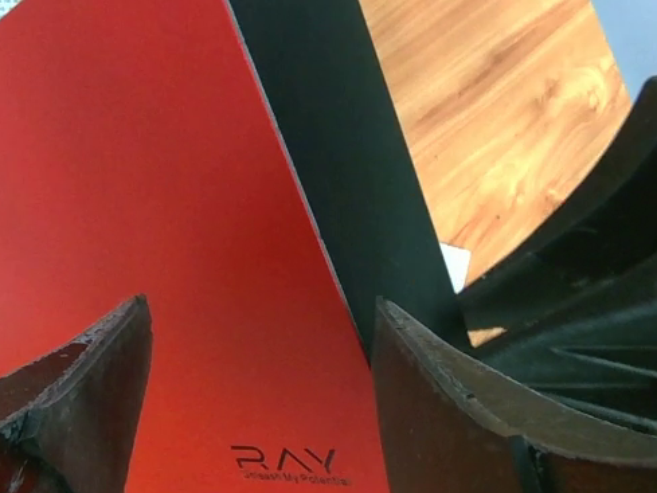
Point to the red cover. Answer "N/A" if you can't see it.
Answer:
(x=128, y=184)
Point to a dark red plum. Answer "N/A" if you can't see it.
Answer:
N/A
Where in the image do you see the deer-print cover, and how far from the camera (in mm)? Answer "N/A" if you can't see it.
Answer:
N/A
